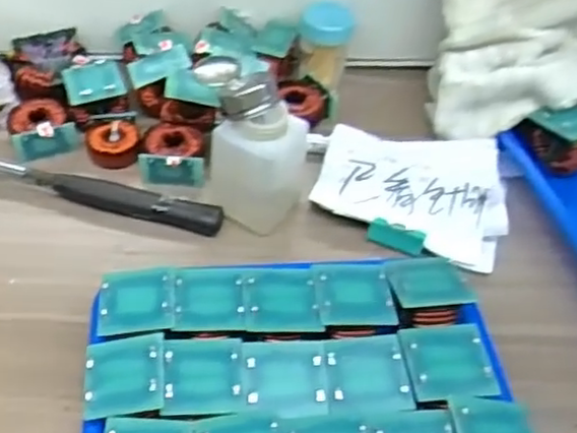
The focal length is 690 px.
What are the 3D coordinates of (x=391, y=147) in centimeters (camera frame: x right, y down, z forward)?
(8.3, -5.6, 58.3)

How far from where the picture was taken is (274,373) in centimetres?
39.1

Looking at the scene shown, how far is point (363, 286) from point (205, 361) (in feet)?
0.367

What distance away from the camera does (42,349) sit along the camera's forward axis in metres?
0.444

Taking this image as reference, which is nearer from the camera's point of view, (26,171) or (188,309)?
(188,309)

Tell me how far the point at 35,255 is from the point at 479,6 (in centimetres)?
41.8

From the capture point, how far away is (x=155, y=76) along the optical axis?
58.2 centimetres

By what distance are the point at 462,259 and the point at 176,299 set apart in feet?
0.745

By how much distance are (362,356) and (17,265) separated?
25.7 cm

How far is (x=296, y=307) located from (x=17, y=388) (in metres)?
0.184

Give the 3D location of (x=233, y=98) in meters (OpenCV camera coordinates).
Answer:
(-0.039, -0.081, 0.472)

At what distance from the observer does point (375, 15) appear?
0.717 m

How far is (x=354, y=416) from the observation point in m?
0.380

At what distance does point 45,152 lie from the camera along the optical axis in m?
0.553

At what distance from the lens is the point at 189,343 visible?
1.310 feet

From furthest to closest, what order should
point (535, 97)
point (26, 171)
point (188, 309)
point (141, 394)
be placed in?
point (535, 97) > point (26, 171) > point (188, 309) > point (141, 394)

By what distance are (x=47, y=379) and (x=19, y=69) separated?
0.293 metres

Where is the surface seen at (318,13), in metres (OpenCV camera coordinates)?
(0.025, -0.180, 0.621)

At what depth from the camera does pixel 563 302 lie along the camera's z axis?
20.86 inches

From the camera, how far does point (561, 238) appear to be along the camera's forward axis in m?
0.541

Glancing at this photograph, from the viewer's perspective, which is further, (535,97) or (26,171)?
(535,97)

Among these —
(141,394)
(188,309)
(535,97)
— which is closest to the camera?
(141,394)
